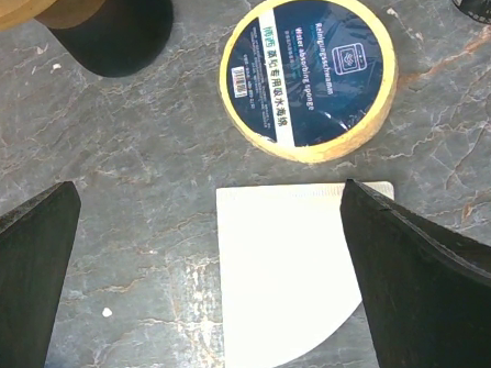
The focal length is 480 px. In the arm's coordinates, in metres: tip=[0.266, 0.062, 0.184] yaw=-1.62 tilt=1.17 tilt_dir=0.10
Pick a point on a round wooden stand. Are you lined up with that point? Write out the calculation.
Round wooden stand: at (98, 0)
Going straight down, the gripper lands at: (299, 228)
Error right in the image ~ -0.105 m
Error up in the image ~ 0.141 m
Image right, in the arm's axes = (cos(yaw), sin(yaw)) = (cos(-1.62), sin(-1.62)) = (-0.049, -0.999)
Image up, in the arm's axes = (-sin(yaw), cos(yaw)) = (0.999, -0.049)
Move = error right * image right + error up * image up = -0.105 * (-0.049, -0.999) + 0.141 * (0.999, -0.049) = (0.146, 0.098) m
Goal = tip + move = (0.266, 0.062) + (0.146, 0.098) = (0.412, 0.160) m
Distance to move = sqrt(0.146**2 + 0.098**2) = 0.176 m
Lined up (within 0.02 m)? 0.176 >= 0.02, so no
